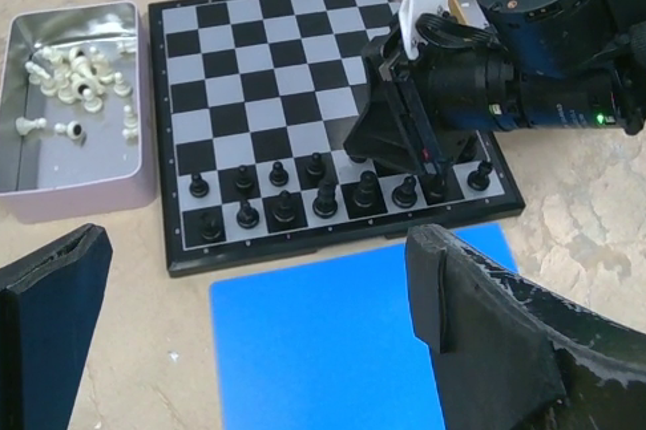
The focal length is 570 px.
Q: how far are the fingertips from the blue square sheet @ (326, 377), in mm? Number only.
277
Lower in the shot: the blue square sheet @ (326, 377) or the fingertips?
the blue square sheet @ (326, 377)
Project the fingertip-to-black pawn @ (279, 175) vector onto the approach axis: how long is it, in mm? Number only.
203
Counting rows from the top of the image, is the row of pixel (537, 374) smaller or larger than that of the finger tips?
larger
